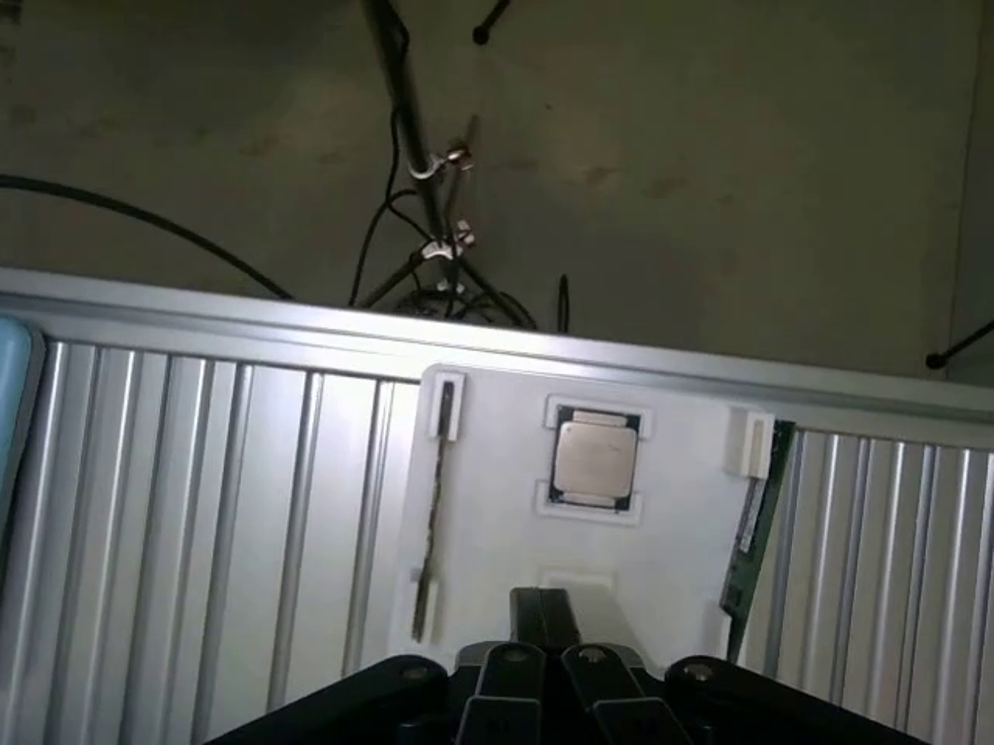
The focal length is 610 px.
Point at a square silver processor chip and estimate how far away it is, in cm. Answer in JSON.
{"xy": [598, 441], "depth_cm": 32.6}
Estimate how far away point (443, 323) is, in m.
0.35
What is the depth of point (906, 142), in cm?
126.3
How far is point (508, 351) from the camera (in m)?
0.35
